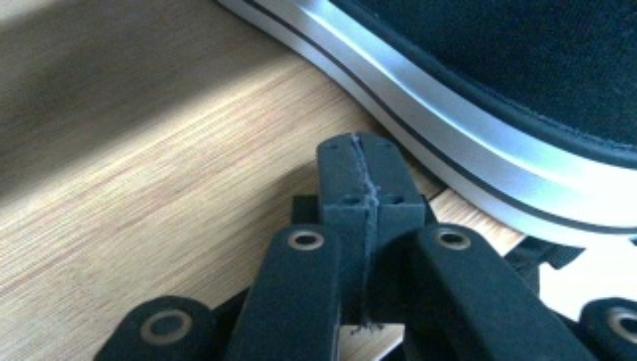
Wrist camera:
- What's the extra depth of the spot at x=68, y=94 beyond the spot at x=90, y=221? Use centimeters.
- 2.3 cm.
- What's the z-distance of the spot at x=419, y=350 from the camera? Use centimeters.
- 7.3 cm.
- am i right that the spot at x=44, y=46 is further from camera than the spot at x=288, y=280
- Yep.
- the spot at x=104, y=223 further than 16 cm from cam
- Nope.
- Estimate how far from the lens the spot at x=161, y=28 is. Use centimeters.
- 15.0 cm.
